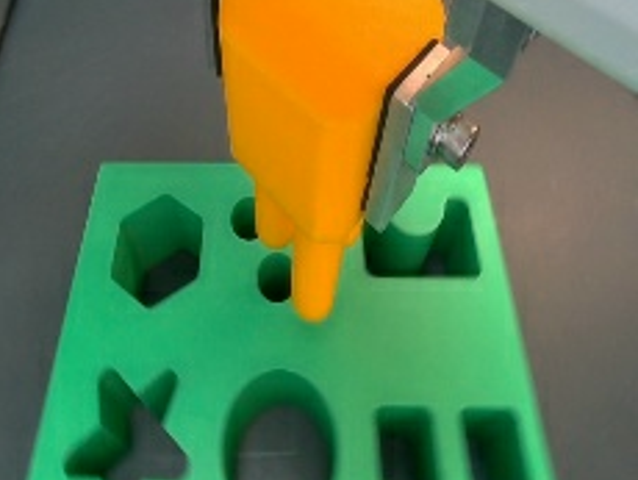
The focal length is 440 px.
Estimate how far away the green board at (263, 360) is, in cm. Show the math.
True span ≈ 22.6 cm
Opposite edges: (56, 360), (522, 360)
Span in the image = 522 - 56 = 466 px
Depth = focal length * true span / span in the image = 440 * 22.6 / 466 = 21.3 cm
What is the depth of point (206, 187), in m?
0.253
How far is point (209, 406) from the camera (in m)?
0.202
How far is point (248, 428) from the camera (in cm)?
24.4
